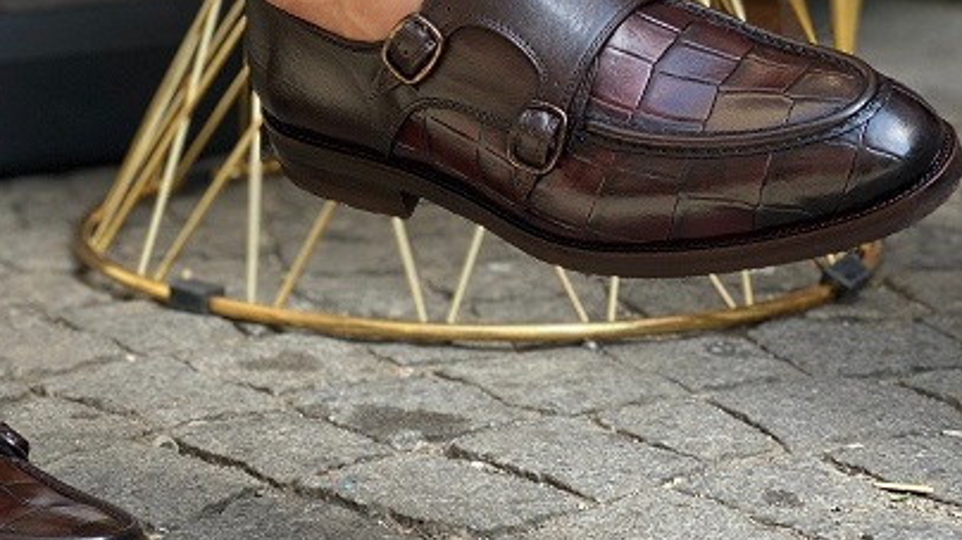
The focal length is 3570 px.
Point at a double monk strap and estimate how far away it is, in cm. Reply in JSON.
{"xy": [596, 117], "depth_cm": 147.2}
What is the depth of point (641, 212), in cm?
147.1
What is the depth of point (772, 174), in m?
1.46
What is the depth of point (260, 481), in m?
1.74
